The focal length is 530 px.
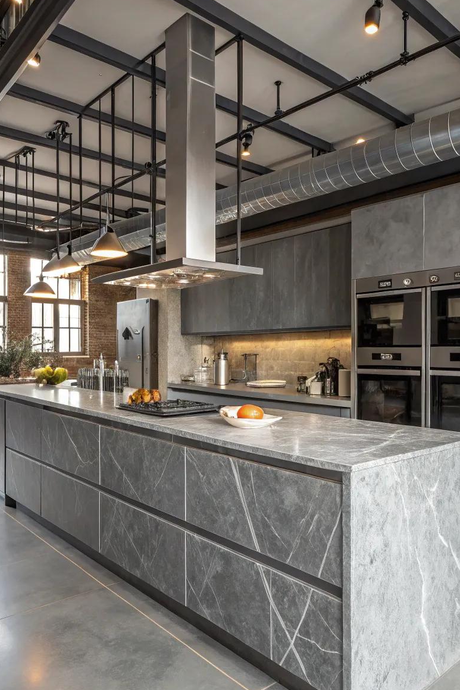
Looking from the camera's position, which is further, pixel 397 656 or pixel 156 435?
pixel 156 435

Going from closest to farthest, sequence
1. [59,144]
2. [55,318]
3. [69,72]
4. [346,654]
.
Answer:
1. [346,654]
2. [69,72]
3. [59,144]
4. [55,318]

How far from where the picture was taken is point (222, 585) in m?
2.46

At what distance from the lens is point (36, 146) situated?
18.0 ft

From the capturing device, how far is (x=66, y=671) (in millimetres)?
2336

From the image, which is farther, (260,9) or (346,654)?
(260,9)

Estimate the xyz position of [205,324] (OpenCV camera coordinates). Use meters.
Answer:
(-0.31, -0.26, 6.78)

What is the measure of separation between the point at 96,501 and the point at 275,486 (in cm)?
167

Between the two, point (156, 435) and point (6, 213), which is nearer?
point (156, 435)

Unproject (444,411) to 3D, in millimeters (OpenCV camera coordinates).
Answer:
(1541, 476, 3785)

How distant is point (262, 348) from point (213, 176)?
3.41 m

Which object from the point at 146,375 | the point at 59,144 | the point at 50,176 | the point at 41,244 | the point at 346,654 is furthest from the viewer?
the point at 41,244

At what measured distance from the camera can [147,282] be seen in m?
3.80

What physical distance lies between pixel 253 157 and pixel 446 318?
2844mm

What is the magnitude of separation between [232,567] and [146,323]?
531 cm

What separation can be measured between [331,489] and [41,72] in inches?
145

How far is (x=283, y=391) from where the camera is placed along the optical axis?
5.44 m

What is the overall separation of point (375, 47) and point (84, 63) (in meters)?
2.03

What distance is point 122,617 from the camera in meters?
2.81

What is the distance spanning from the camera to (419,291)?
3.95 m

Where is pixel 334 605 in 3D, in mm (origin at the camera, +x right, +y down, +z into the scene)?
(384, 958, 1950)

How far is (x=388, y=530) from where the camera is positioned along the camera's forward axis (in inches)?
80.1

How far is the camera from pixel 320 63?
12.2 feet
